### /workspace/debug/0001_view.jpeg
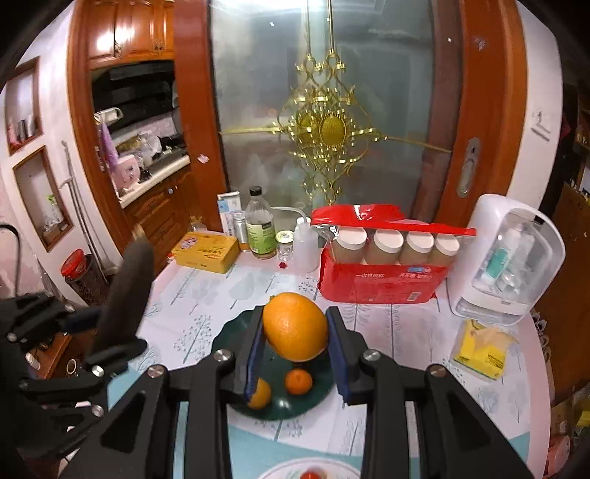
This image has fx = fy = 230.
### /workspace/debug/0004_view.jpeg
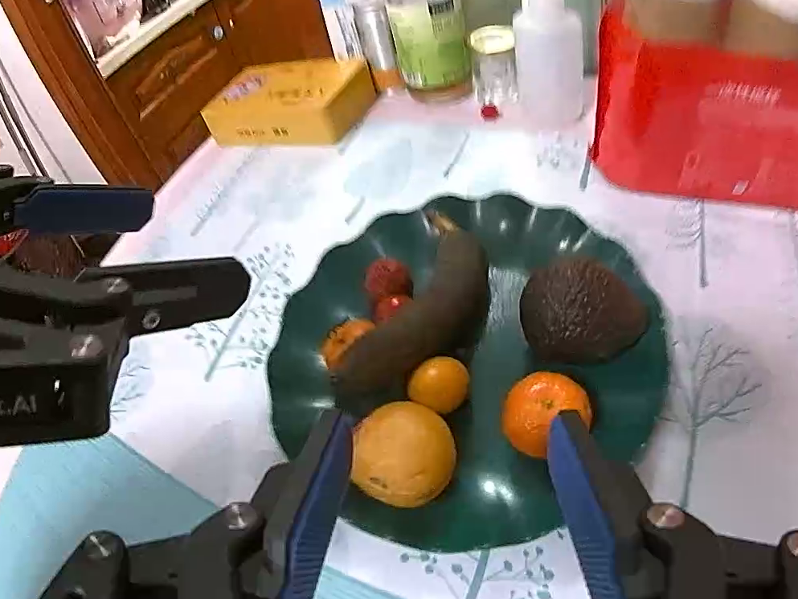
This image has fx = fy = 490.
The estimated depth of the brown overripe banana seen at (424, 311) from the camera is 10.9 in.
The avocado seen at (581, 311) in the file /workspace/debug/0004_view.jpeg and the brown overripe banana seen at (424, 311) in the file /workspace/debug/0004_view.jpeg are 3.4 in apart.
